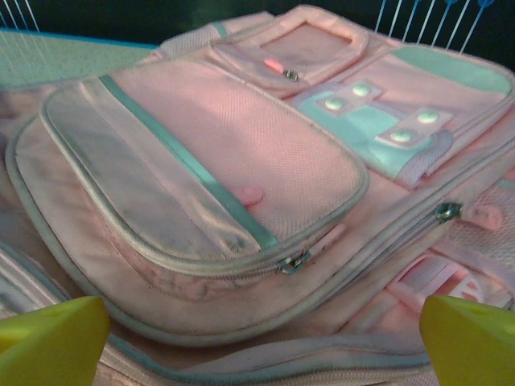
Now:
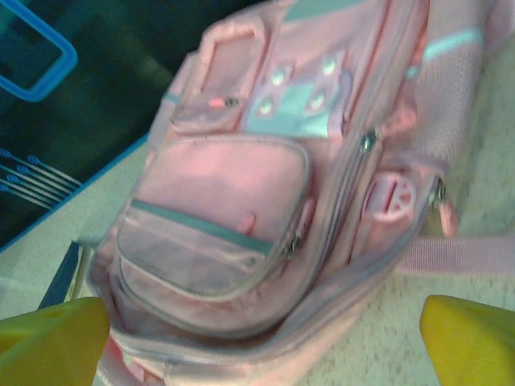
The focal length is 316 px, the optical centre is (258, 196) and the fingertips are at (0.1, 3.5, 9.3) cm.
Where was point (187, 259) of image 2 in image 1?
[140, 180]
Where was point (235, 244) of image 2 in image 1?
[223, 207]
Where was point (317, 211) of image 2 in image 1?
[344, 242]
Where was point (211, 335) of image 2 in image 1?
[97, 299]
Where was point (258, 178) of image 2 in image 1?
[291, 160]
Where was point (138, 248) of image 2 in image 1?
[72, 123]
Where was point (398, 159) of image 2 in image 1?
[466, 252]
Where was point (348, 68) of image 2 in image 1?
[450, 132]
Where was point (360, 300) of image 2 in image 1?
out of view
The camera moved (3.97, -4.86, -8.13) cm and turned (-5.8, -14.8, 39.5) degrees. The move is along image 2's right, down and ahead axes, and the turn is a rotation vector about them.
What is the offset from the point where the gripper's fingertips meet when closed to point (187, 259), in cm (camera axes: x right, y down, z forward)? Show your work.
Same point in image 1: (140, 180)
Lens distortion: small
With the camera's turn undone = (140, 180) rotated by (5.8, 14.8, -39.5) degrees = (226, 200)
Parallax in y = 200 − 259 = -59 px
Pixels from centre = 200 − 196 = 4 px
Depth = (focal length × move down − pixels from centre × move ahead) / parallax = (316 × (-4.86) − 4 × (-8.13)) / (-59) = (-1535.76 − (-32.52)) / (-59) = -1503.24 / (-59) = 25.5 cm
Right of the camera = (x − centre x) × depth / focal length = (187 − 258) × 25.5 / 316 = -5.7 cm
Down from the camera = (y − centre y) × depth / focal length = (259 − 196) × 25.5 / 316 = 5.1 cm
From the fingertips = (right, down, depth) − fingertips = (-5.7, 5.1, 25.5) − (0.1, 3.5, 9.3) = (-5.8, 1.6, 16.2) cm
Between the fingers? no
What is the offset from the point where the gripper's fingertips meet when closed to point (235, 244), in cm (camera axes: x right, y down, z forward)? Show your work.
Same point in image 1: (223, 207)
Lens distortion: small
With the camera's turn undone = (223, 207) rotated by (5.8, 14.8, -39.5) degrees = (303, 170)
Parallax in y = 170 − 244 = -74 px
Pixels from centre = 170 − 196 = -26 px
Depth = (focal length × move down − pixels from centre × move ahead) / parallax = (316 × (-4.86) − (-26) × (-8.13)) / (-74) = (-1535.76 − 211.38) / (-74) = -1747.14 / (-74) = 23.6 cm
Right of the camera = (x − centre x) × depth / focal length = (235 − 258) × 23.6 / 316 = -1.7 cm
Down from the camera = (y − centre y) × depth / focal length = (244 − 196) × 23.6 / 316 = 3.6 cm
From the fingertips = (right, down, depth) − fingertips = (-1.7, 3.6, 23.6) − (0.1, 3.5, 9.3) = (-1.8, 0.1, 14.3) cm
Between the fingers? no
